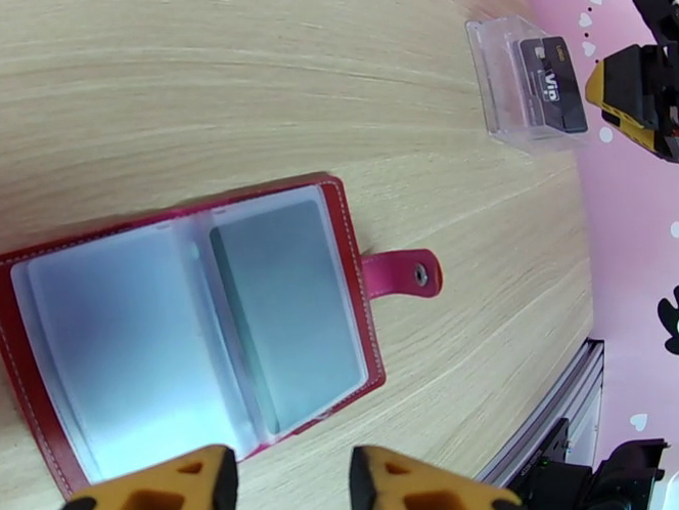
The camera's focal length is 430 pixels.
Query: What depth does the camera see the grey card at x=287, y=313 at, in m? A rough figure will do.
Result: 0.17m.
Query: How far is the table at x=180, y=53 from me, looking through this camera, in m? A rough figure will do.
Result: The camera is 0.16m from the table at x=180, y=53.
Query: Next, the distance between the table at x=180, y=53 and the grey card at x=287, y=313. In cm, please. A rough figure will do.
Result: The distance is about 12cm.
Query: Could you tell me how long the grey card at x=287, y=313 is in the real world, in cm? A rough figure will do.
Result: About 9cm, I think.
